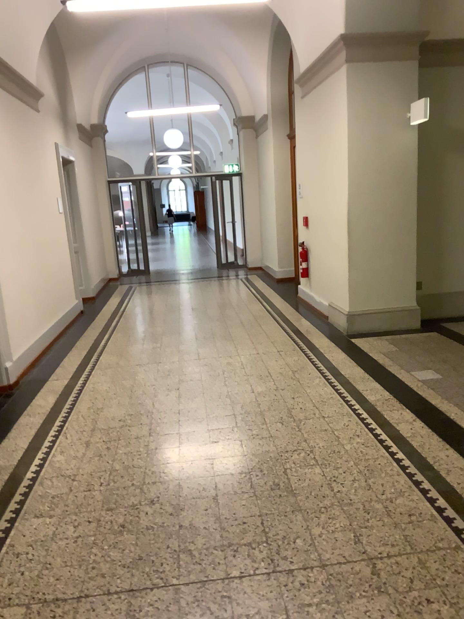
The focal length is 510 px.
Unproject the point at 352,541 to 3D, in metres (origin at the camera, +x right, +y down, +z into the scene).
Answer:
(0.53, 1.04, 2.27)

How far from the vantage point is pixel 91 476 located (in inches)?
116

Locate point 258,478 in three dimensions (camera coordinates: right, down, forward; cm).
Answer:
(14, 94, 282)

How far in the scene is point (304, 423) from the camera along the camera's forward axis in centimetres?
348

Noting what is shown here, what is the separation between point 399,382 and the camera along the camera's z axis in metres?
4.11

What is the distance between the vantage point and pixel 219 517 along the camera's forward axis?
8.22ft

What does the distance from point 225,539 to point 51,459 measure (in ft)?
4.59

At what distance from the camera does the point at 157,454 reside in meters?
3.17

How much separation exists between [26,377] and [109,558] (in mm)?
3084

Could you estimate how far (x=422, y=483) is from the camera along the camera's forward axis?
2.66 meters

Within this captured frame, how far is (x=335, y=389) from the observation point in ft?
13.3

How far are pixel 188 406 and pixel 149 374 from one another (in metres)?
0.87

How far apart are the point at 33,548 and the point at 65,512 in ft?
0.90

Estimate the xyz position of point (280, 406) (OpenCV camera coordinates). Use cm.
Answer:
(35, 73, 379)

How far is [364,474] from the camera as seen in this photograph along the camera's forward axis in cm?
280

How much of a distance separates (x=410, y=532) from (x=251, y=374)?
2.31 m

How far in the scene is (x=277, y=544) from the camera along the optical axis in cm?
229
